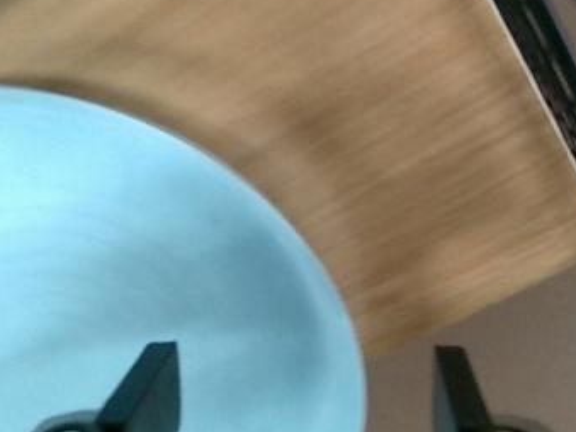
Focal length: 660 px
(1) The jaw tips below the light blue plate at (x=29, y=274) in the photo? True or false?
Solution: true
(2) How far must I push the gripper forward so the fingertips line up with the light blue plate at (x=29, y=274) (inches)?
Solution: 1.3 in
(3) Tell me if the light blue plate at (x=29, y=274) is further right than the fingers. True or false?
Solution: false
